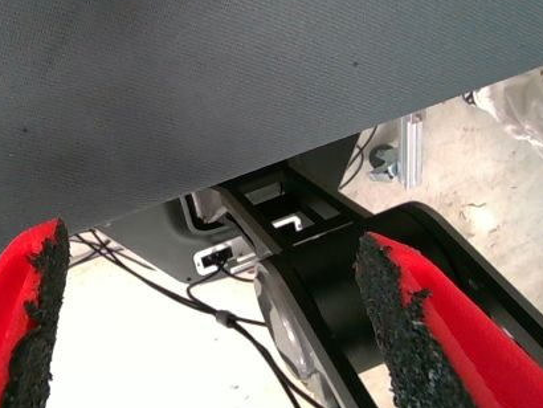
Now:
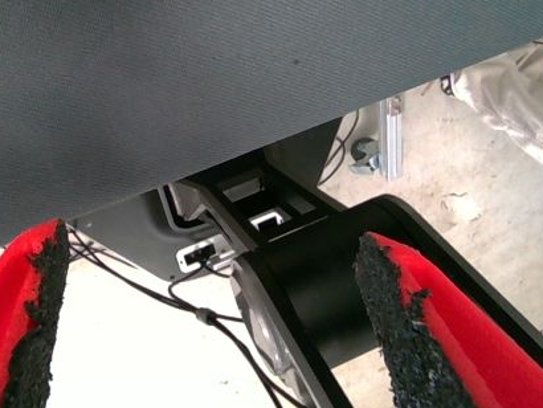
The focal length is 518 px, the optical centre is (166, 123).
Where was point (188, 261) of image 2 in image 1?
[205, 264]
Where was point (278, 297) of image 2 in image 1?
[304, 300]
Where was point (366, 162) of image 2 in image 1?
[384, 169]
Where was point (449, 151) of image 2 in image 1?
[469, 161]
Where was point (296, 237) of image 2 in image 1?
[320, 242]
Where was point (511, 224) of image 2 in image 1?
[531, 236]
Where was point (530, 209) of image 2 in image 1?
out of view
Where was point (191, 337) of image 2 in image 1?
[207, 339]
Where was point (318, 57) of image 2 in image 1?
[377, 60]
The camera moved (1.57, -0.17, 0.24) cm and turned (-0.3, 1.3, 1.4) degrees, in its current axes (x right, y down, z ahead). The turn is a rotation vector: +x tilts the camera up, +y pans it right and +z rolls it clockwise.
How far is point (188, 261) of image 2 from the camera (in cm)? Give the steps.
Same point in image 1: (205, 264)
Lens distortion: small
Corrected for the turn = (205, 264) rotated by (0.3, -1.3, -1.4) degrees = (197, 260)
Shift in x = 197 - 188 = 9 px, too small to triangulate
Estimated depth: about 94.9 cm
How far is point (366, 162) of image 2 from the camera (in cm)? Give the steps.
Same point in image 1: (384, 169)
Lens distortion: small
Corrected for the turn = (384, 169) rotated by (0.3, -1.3, -1.4) degrees = (371, 161)
Shift in x = 371 - 366 = 5 px, too small to triangulate
Estimated depth: about 128.1 cm
